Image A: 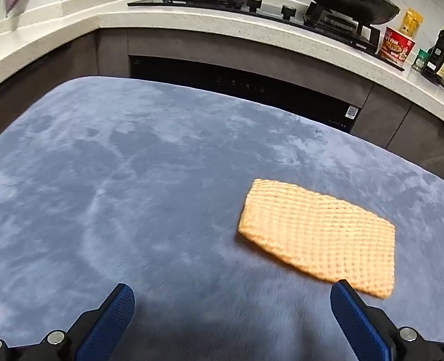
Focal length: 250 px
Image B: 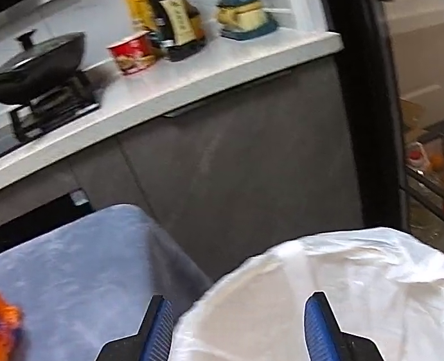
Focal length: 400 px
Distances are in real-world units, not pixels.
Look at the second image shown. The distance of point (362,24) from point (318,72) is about 155 mm.
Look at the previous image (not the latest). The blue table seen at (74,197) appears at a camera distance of 177 mm.
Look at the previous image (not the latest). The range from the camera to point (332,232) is 171 mm.
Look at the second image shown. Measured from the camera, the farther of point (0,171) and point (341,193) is point (341,193).
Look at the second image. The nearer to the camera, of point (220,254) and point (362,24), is point (362,24).
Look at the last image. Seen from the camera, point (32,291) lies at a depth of 453 mm.
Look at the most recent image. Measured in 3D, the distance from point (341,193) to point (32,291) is 795 mm.
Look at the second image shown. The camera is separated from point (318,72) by 863 mm.
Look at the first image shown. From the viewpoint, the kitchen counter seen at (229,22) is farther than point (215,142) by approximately 214 mm.
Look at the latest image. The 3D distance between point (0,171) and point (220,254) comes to 569 mm.
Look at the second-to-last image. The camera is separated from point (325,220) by 176 mm.
